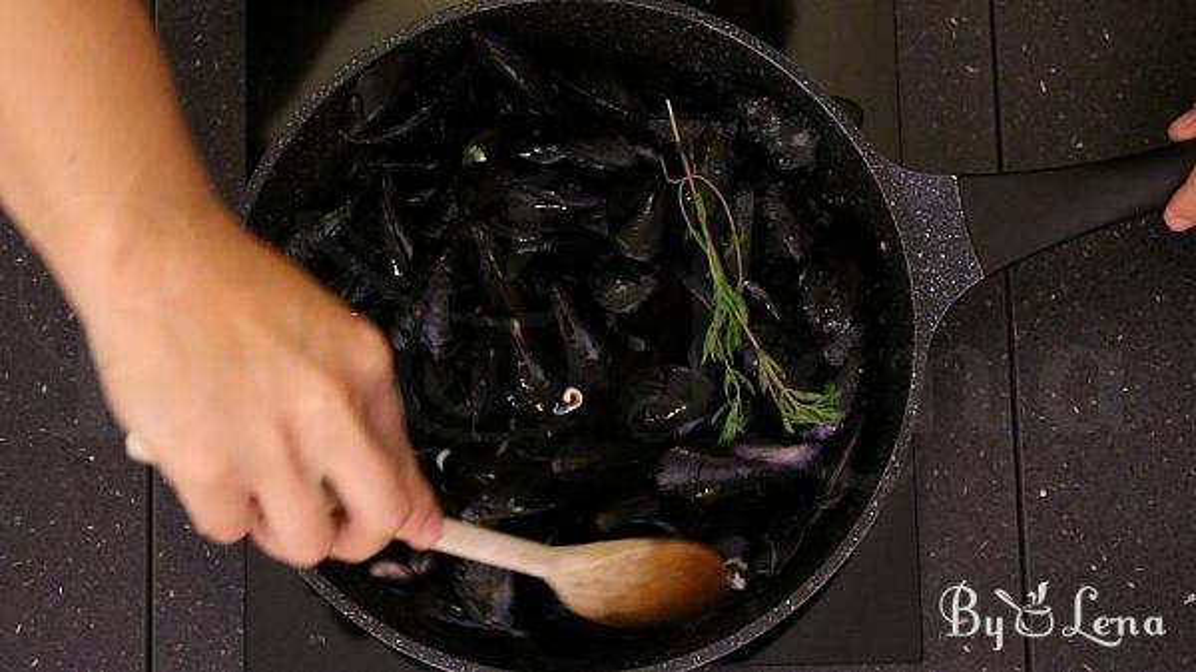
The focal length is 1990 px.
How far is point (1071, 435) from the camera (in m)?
0.879
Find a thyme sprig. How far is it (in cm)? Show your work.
Position in the image: (738, 316)
Edges: (666, 100), (786, 431)
Apparent size = √((786 − 666)² + (431 − 100)²) = 352 px
Physical size ≈ 14.3 cm
Depth = focal length × physical size / apparent size = 1990 × 14.3 / 352 = 80.8 cm
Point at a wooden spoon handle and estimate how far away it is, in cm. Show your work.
Position in the image: (449, 539)
Edges: (126, 447), (553, 567)
Apparent size = √((553 − 126)² + (567 − 447)²) = 444 px
Physical size ≈ 16.9 cm
Depth = focal length × physical size / apparent size = 1990 × 16.9 / 444 = 75.7 cm
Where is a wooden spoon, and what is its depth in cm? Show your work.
Position in the image: (593, 573)
Edges: (126, 447), (718, 597)
Apparent size = √((718 − 126)² + (597 − 447)²) = 611 px
Physical size ≈ 24.4 cm
Depth = focal length × physical size / apparent size = 1990 × 24.4 / 611 = 79.5 cm
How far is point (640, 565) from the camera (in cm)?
79.0
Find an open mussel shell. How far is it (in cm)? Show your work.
Position in the image: (736, 473)
Edges: (656, 481), (820, 467)
Apparent size = √((820 − 656)² + (481 − 467)²) = 165 px
Physical size ≈ 6.7 cm
Depth = focal length × physical size / apparent size = 1990 × 6.7 / 165 = 80.8 cm
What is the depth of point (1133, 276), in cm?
88.6
